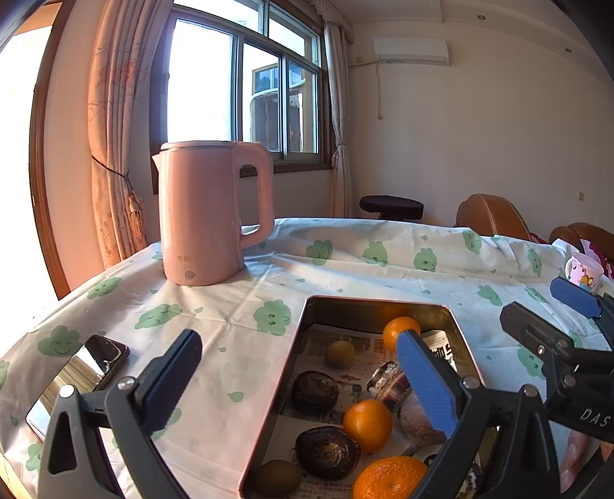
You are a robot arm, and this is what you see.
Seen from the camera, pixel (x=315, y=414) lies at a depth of 6.1 in.
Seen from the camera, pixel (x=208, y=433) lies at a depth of 5.1 in.
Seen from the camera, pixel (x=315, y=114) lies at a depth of 82.3 in.
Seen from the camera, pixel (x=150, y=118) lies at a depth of 30.4 in.
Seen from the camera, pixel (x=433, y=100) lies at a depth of 74.5 in.
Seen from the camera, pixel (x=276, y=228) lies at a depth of 17.9 in.
